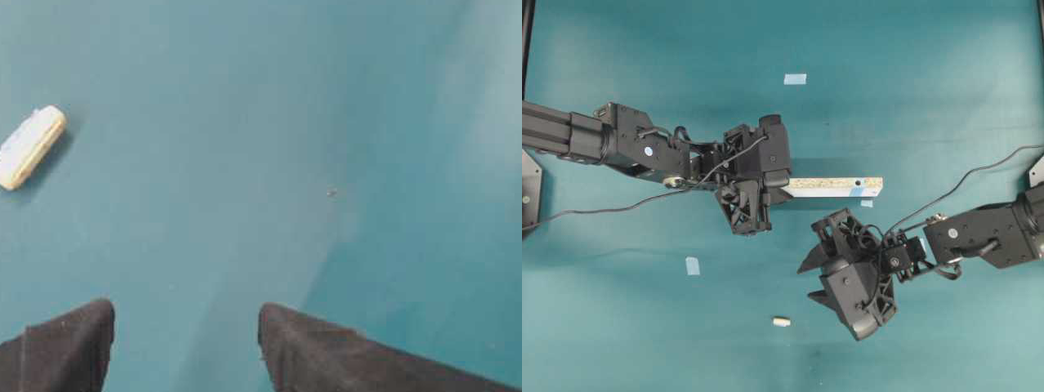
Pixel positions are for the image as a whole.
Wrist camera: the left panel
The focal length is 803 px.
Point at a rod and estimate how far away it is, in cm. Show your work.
Pixel: (29, 147)
Endpoints: (12, 133), (42, 158)
Span in the image = √((42 - 12)² + (158 - 133)²) = 39 px
Actual span ≈ 1.1 cm
Depth = focal length × actual span / span in the image = 803 × 1.1 / 39 = 22.6 cm
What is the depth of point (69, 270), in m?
0.207
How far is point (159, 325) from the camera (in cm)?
20.8
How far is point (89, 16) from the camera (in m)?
0.226
